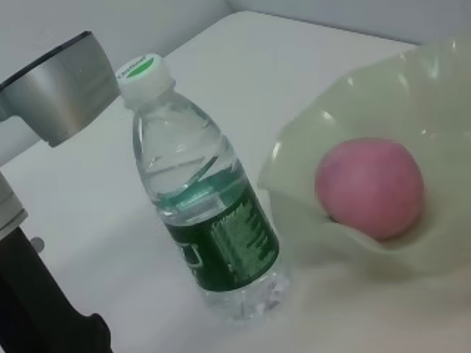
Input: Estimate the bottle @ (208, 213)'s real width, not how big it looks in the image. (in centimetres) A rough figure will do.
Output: 6
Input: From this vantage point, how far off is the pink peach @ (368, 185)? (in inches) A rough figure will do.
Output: 21
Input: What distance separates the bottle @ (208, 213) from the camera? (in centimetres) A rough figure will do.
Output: 53
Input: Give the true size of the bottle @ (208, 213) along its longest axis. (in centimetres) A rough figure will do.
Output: 18
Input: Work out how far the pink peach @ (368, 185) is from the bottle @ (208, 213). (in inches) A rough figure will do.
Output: 4
